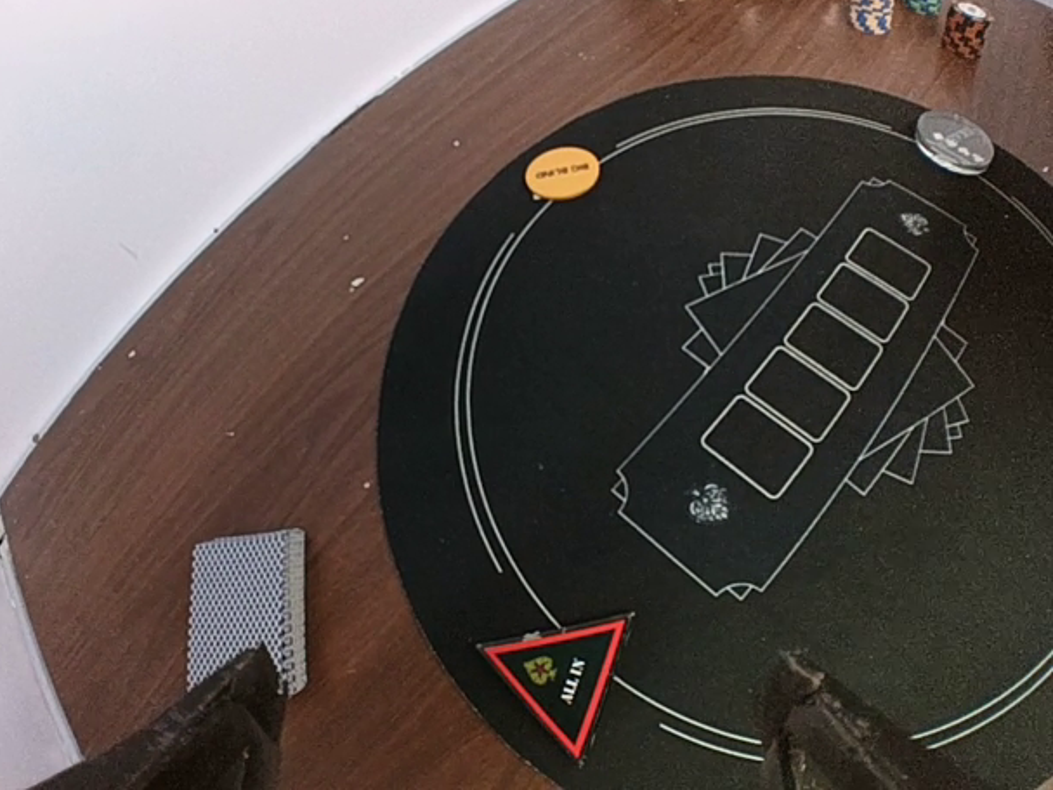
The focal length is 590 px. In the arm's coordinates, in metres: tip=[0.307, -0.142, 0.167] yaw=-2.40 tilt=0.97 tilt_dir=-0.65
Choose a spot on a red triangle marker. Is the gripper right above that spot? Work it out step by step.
Red triangle marker: at (557, 669)
Where the gripper would land: (609, 695)
Offset right in the image ~ -0.020 m
Offset up in the image ~ 0.012 m
Image right, in the arm's axes = (cos(yaw), sin(yaw)) = (cos(-2.40), sin(-2.40)) = (-0.737, -0.675)
Image up, in the arm's axes = (-sin(yaw), cos(yaw)) = (0.675, -0.737)
Move = offset right * image right + offset up * image up = -0.020 * (-0.737, -0.675) + 0.012 * (0.675, -0.737) = (0.023, 0.005) m
New position = tip + move = (0.307, -0.142) + (0.023, 0.005) = (0.330, -0.137) m
Length of the move = sqrt(0.023**2 + 0.005**2) = 0.024 m
Lined up (within 0.02 m)? 0.024 >= 0.02, so no
